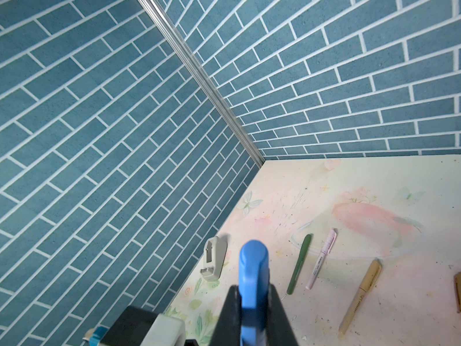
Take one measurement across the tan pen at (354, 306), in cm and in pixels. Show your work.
Physical size: about 14.5 cm
Edges: (341, 333), (379, 259)
Size in the image = sqrt((379 - 341)^2 + (333 - 259)^2) = 83 px
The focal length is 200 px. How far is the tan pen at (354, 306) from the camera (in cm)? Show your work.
Depth = focal length * physical size / size in the image = 200 * 14.5 / 83 = 34.9 cm
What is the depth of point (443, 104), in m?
0.38
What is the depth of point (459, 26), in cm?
29.9
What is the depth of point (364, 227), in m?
0.44
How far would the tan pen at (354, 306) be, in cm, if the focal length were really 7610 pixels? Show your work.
Depth = focal length * physical size / size in the image = 7610 * 14.5 / 83 = 1329.5 cm
